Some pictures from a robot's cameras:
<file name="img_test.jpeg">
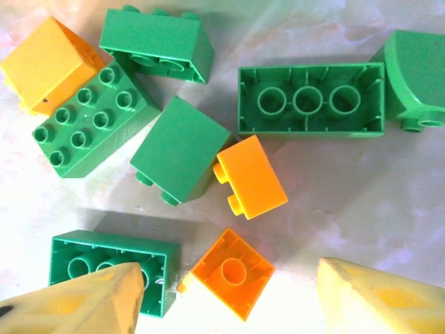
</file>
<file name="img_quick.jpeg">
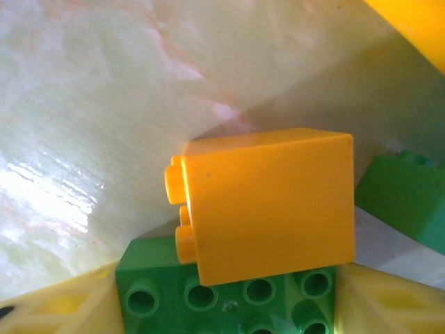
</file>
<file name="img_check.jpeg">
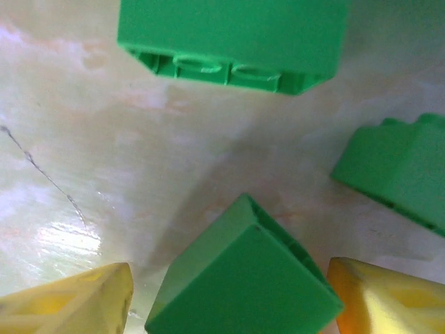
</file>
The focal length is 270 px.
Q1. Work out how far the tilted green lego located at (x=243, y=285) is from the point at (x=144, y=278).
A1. Around 5.0 cm.

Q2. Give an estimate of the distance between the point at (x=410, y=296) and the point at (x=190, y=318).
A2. Roughly 5.7 cm in a straight line.

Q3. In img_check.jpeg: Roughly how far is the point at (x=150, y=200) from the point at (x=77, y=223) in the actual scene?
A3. 2.8 cm

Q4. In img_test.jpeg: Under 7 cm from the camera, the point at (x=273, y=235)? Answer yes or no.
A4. no

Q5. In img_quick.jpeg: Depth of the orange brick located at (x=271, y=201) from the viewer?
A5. Approximately 6.2 cm.

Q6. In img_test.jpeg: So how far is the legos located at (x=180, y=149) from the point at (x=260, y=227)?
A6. The distance is about 6.1 cm.

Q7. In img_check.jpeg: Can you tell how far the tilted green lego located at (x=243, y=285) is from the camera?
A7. Its depth is about 6.2 cm.

